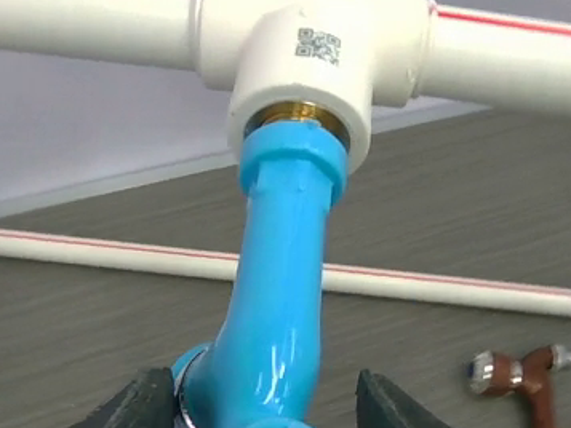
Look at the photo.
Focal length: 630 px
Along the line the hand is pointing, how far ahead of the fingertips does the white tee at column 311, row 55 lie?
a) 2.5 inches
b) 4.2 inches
a)
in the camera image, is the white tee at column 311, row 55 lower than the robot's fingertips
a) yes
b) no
b)
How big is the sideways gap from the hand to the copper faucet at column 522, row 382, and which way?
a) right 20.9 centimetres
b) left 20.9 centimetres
a)
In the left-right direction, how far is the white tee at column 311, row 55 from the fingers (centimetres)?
right 1.2 centimetres
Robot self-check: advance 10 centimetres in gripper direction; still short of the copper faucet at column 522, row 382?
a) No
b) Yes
b)
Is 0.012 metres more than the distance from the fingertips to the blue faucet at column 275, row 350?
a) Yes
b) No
b)
